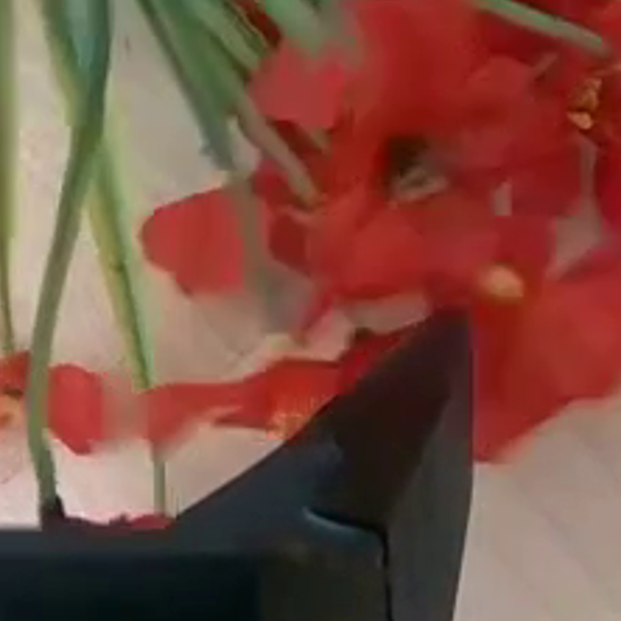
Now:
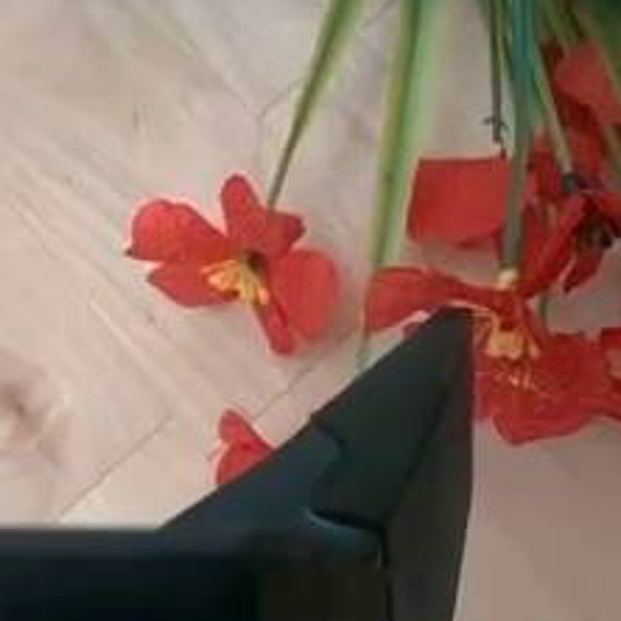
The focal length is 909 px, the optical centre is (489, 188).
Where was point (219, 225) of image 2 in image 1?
moved
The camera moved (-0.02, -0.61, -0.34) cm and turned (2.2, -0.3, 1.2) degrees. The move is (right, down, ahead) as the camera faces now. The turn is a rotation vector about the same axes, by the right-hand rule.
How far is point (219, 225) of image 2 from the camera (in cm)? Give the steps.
Same point in image 1: it moved, so can't triangulate
Depth by eye ≈ 16.9 cm
